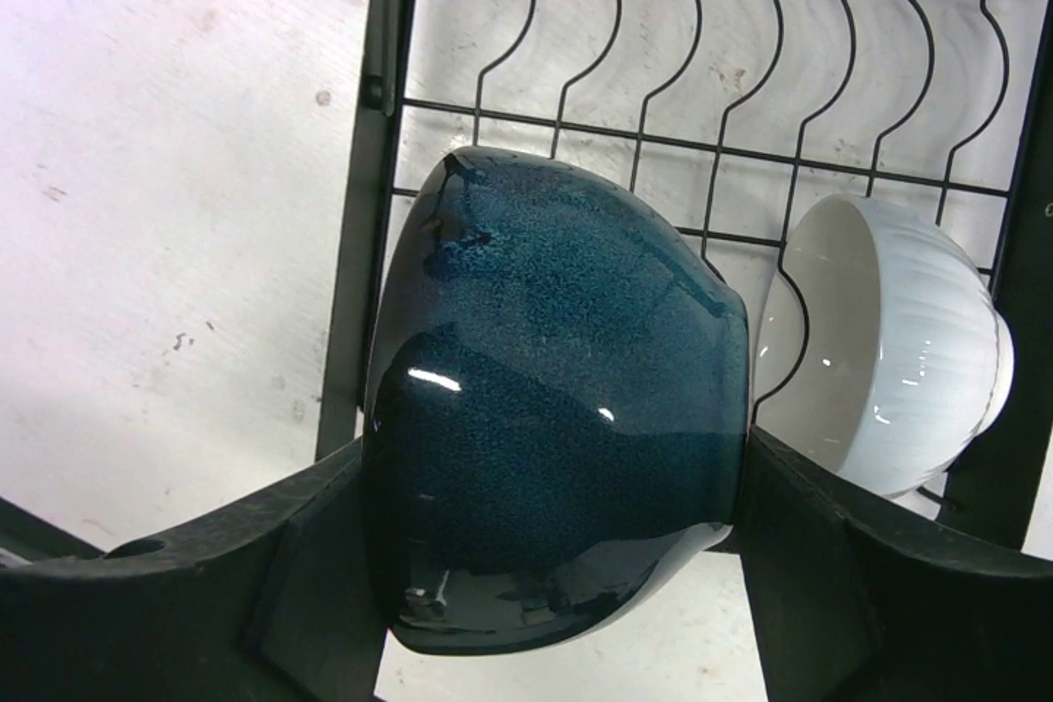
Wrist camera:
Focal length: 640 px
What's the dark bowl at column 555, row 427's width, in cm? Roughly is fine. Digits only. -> 7
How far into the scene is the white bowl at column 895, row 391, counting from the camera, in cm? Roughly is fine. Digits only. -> 19
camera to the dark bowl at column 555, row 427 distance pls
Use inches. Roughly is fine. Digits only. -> 4
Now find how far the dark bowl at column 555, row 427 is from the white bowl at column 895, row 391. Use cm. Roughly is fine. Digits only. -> 13
